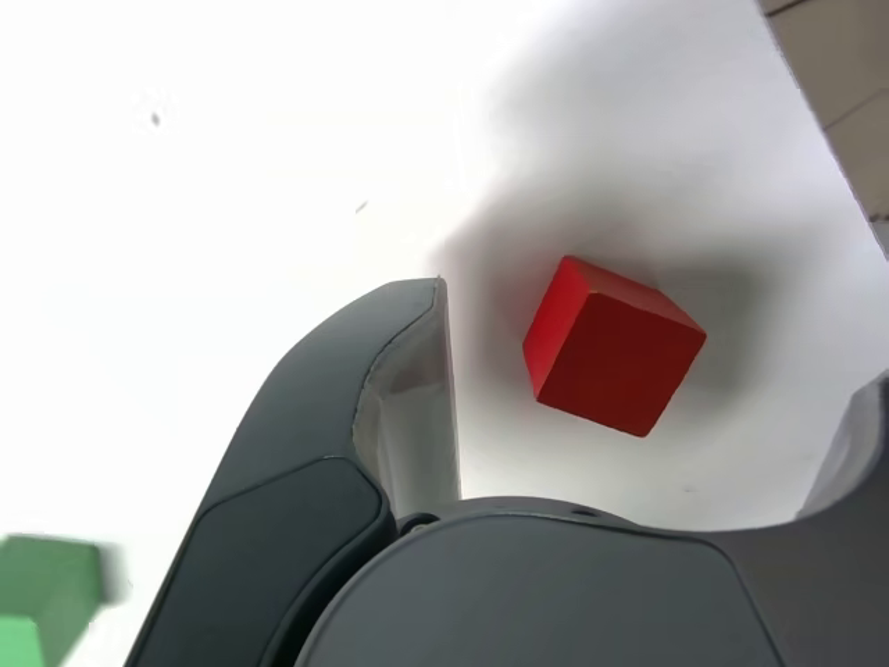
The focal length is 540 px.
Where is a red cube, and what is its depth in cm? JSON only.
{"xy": [611, 348], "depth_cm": 16.2}
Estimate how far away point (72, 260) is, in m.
0.19
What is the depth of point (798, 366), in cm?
20.7
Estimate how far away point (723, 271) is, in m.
0.19
